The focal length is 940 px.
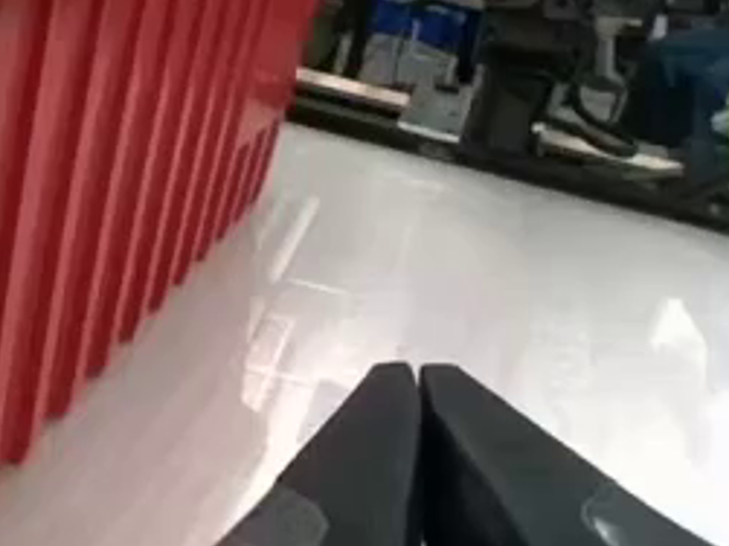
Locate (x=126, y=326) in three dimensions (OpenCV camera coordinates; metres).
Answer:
(-0.110, 0.025, 0.431)

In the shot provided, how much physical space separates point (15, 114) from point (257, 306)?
286 millimetres

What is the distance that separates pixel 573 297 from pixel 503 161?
0.192m

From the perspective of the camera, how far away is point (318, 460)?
0.081 m

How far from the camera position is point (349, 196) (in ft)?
2.282

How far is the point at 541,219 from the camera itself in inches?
28.90

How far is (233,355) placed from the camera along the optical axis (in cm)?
46.7

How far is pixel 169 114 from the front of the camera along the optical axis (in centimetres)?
36.3

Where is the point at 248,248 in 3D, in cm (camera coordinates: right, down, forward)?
(-7.2, -1.6, 57.7)

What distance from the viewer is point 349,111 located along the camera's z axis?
2.670 feet

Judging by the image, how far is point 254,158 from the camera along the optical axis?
1.815 feet

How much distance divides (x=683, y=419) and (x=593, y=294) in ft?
0.458

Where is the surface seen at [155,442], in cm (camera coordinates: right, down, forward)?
(-8.8, 7.1, 39.3)

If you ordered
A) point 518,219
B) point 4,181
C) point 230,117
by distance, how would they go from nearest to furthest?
point 4,181
point 230,117
point 518,219

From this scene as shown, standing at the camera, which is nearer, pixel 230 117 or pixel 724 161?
pixel 230 117

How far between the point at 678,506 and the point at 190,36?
0.293 meters

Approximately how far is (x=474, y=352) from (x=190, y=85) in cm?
22.6

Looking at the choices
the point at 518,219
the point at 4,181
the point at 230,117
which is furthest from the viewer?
the point at 518,219

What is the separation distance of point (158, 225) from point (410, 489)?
0.343 m

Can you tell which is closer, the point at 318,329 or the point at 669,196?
the point at 318,329

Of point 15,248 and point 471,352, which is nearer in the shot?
point 15,248

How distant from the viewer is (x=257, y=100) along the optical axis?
1.648 feet

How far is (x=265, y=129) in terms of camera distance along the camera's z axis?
54.5 centimetres
